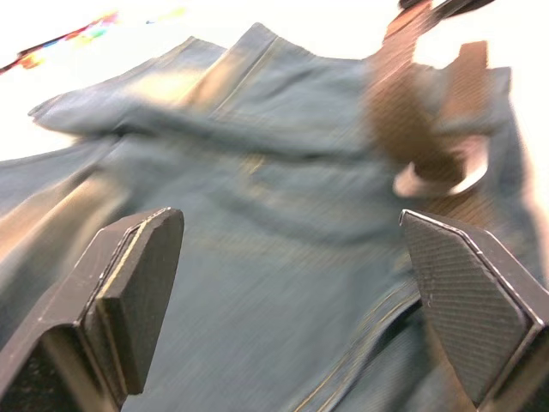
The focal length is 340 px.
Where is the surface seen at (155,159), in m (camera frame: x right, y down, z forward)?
(-0.097, -0.037, 0.276)

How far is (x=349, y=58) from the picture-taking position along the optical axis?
15.33 inches

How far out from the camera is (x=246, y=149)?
27.6 cm

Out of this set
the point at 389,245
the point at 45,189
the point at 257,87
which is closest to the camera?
the point at 389,245

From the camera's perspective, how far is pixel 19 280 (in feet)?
0.66

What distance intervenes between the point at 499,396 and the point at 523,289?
21mm

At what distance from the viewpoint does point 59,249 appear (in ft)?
0.70

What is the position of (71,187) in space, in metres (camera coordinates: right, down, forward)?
(-0.162, -0.014, 0.268)

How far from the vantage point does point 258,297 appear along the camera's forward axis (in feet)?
0.62

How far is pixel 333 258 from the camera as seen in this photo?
200mm

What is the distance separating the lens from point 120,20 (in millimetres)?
612

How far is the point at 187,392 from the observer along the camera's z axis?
156mm

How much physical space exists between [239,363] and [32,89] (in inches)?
18.98

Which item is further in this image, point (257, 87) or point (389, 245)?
point (257, 87)

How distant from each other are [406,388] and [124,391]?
0.12 meters

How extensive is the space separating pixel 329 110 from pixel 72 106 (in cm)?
28.5

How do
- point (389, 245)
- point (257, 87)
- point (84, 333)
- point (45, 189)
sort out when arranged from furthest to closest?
point (257, 87) > point (45, 189) > point (389, 245) > point (84, 333)

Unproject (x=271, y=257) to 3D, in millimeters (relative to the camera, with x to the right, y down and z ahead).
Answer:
(-2, 32, 206)

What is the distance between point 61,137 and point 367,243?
0.32 metres

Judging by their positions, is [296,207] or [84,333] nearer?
[84,333]

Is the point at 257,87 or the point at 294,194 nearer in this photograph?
the point at 294,194

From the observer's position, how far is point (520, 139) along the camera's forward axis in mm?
244

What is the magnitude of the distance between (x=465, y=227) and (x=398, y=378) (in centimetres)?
9.4
